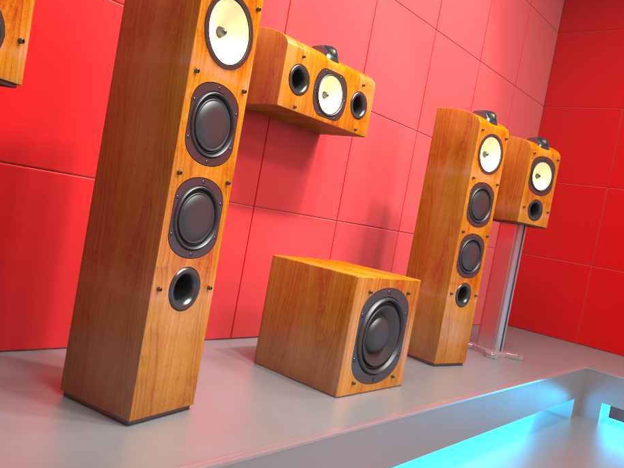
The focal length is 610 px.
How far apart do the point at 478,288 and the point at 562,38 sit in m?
2.39

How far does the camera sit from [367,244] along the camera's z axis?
2.81 meters

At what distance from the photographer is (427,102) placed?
3005 millimetres

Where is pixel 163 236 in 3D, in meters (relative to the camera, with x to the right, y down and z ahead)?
(-0.31, 0.00, 1.27)

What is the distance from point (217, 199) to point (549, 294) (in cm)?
316

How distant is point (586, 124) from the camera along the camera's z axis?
391cm

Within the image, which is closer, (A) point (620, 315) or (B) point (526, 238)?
(A) point (620, 315)

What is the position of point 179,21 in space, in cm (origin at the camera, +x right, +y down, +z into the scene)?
(-28, -45, 127)

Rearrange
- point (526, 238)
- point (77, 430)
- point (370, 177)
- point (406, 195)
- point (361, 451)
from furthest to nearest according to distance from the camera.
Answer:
point (526, 238), point (406, 195), point (370, 177), point (361, 451), point (77, 430)

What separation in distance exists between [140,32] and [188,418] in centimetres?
87

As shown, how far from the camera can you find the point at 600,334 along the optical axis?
375 centimetres

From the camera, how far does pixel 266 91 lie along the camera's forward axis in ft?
6.42

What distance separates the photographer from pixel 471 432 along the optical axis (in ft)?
6.82

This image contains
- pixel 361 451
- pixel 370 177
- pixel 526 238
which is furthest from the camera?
pixel 526 238

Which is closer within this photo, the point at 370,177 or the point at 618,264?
the point at 370,177

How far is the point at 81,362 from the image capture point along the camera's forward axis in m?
1.36

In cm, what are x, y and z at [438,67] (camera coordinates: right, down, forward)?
(63, -83, 303)

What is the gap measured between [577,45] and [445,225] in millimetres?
2312

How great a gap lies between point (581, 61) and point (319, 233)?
98.9 inches

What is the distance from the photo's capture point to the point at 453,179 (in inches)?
95.9

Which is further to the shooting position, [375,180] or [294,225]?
[375,180]

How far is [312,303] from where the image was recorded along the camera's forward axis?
1.84m

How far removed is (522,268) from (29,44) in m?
3.40
